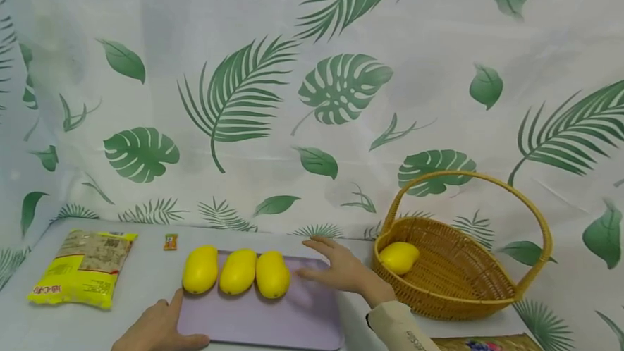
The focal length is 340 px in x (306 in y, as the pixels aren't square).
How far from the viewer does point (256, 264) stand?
67.3 cm

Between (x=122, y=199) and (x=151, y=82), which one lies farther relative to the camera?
(x=122, y=199)

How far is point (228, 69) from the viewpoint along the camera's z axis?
1.769 ft

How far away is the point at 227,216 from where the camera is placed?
769mm

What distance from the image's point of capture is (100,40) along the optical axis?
480 millimetres

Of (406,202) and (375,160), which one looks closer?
(375,160)

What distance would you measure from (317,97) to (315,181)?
20.5 centimetres

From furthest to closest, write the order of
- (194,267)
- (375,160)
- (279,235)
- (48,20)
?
(279,235) > (375,160) > (194,267) > (48,20)

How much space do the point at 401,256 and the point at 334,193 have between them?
0.206 meters

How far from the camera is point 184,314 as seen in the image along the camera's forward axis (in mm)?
578

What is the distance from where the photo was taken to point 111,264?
59.6 centimetres

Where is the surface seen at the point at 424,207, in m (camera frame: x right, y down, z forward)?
(0.251, 0.081, 0.841)

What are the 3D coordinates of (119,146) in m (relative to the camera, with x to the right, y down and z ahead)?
(-0.367, -0.064, 0.603)

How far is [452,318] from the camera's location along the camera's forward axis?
70.5cm

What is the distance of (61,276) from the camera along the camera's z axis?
53.6cm

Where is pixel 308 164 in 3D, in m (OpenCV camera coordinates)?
(-0.008, -0.025, 0.682)

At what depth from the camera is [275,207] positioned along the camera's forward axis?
0.763 m

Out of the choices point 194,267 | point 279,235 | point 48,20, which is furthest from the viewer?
point 279,235

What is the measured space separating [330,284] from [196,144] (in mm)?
368

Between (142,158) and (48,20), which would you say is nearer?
(48,20)

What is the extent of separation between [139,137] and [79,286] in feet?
1.048

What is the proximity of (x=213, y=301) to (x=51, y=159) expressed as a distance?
1.379 ft

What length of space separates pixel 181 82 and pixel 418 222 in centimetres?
63.2
